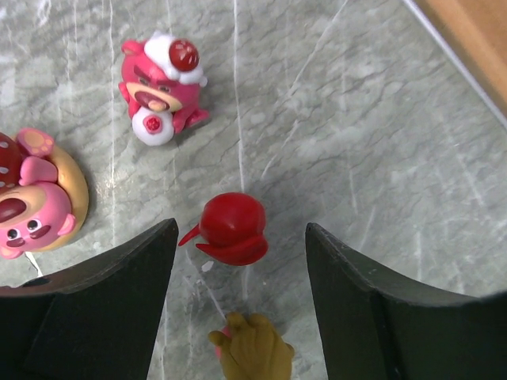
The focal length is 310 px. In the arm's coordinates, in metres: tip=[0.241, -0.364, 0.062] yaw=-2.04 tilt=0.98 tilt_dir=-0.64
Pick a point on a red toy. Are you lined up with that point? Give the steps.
Red toy: at (231, 226)
Where the gripper would land if it went straight down: (240, 228)
Gap right in the image ≈ -0.004 m
Gap up in the image ≈ 0.001 m
Image right, in the arm's axes = (cos(yaw), sin(yaw)) = (cos(-2.04), sin(-2.04)) = (-0.452, -0.892)
Image up, in the arm's axes = (-sin(yaw), cos(yaw)) = (0.892, -0.452)
Move = gap right × image right + gap up × image up = -0.004 × (-0.452, -0.892) + 0.001 × (0.892, -0.452) = (0.003, 0.003) m
Target = tip + move = (0.241, -0.364) + (0.003, 0.003) = (0.244, -0.361) m
Distance to move = √(0.003² + 0.003²) = 0.004 m
Lined up (within 0.02 m)? 0.004 < 0.02, so yes
